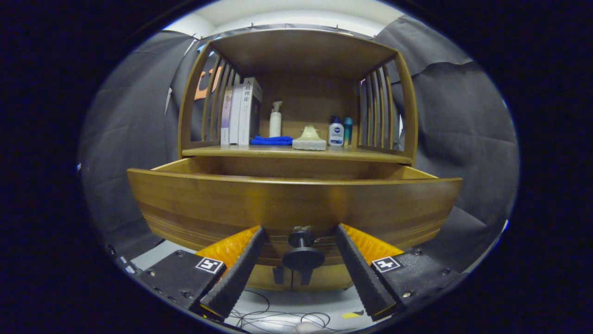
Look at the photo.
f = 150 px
(1) Which sits closer to the camera, the white pump bottle at (276, 119) or the pale sponge-like block at (309, 139), in this frame?
Solution: The pale sponge-like block, I think.
(2) How far is pixel (407, 145) from where the picture was taken? No need to be exact.
Solution: Its depth is about 286 millimeters.
(3) Seen from the camera, which is farther off, the wooden countertop at (296, 153) or the folded blue cloth at (272, 140)?
Solution: The folded blue cloth is the farther one.
(4) At what distance from the camera does pixel (252, 192) appear? No need to be exact.
Solution: 128 millimeters from the camera.
